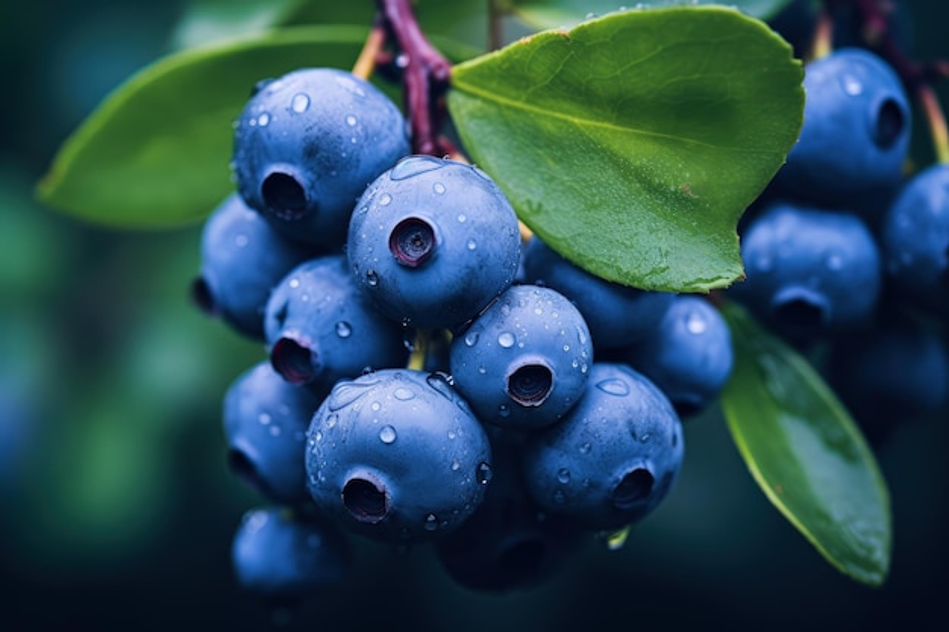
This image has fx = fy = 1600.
**Question:** In this image, is the blueberry near <397, 456> over 30 centimetres away from the camera? Reply YES or NO.
**Answer:** NO

**Question:** How far does the cluster of blueberries near <429, 355> lie from the point of view of this shot (centimeters)? Roughly is fine. Say it as you would aloud.
**Answer:** fourteen centimetres

**Question:** Depth reading at the green leaf near <178, 129> (centimeters)? Roughly is fine. Say it as you would aloud.
**Answer:** seventeen centimetres

**Question:** Is the spot at pixel <300, 414> nearer to the camera than the spot at pixel <357, 3>, or the other way round?
**Answer:** the spot at pixel <300, 414>

**Question:** Between the spot at pixel <564, 59> and the spot at pixel <781, 372>, which is further from where the shot was taken?
**Answer:** the spot at pixel <781, 372>

**Question:** What's the spatial distance between the green leaf near <178, 129> and the blueberry near <397, 456> (centimeters)? Roughly is fine. Say it as you would aloud.
**Answer:** six centimetres

**Question:** I need the actual distance from the spot at pixel <564, 59> to the cluster of blueberries near <429, 355>, not the on-screen one. Answer in centimeters. Roughly is fine. Say it as you would aloud.
**Answer:** three centimetres

